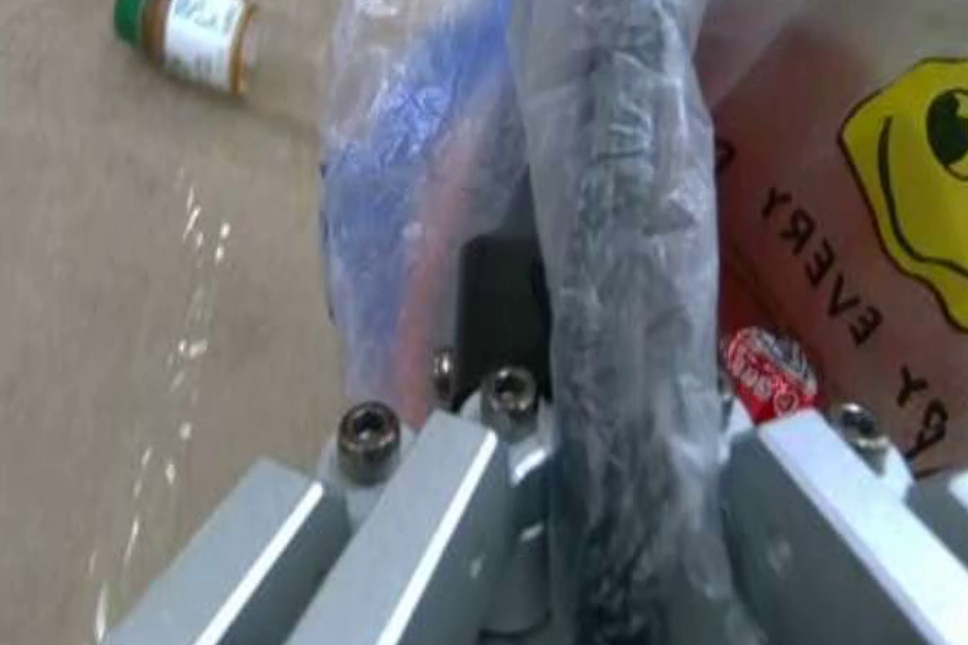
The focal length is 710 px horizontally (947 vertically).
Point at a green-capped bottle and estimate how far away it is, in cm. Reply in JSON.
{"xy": [185, 25], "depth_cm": 47.8}
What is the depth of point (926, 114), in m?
0.195
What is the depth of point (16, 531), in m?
0.397
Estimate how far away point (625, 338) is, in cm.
9.5
